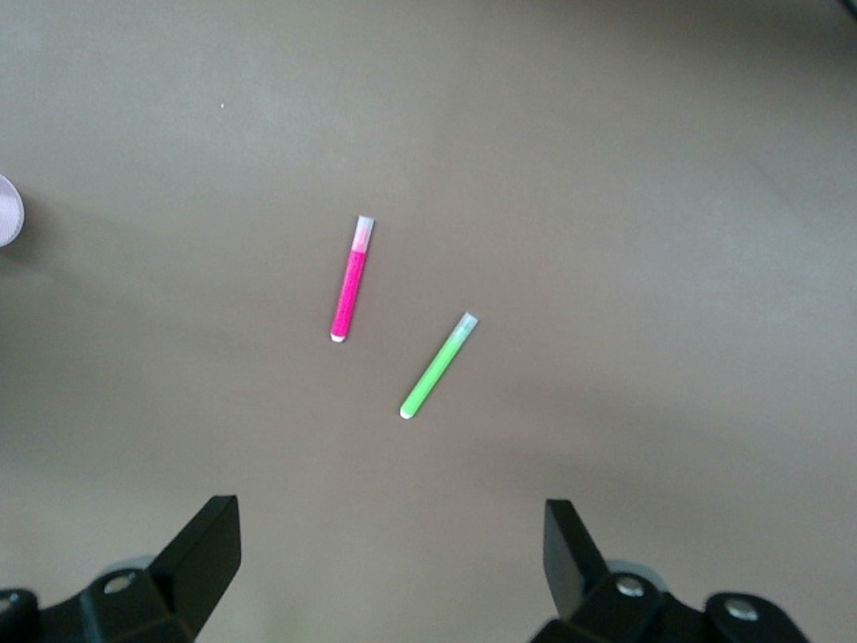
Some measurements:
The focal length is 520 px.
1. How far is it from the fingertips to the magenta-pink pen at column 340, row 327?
39.7 cm.
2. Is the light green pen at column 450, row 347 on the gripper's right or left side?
Right.
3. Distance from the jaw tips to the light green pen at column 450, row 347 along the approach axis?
38.3 cm.
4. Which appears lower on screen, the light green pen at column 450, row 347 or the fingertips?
The fingertips.
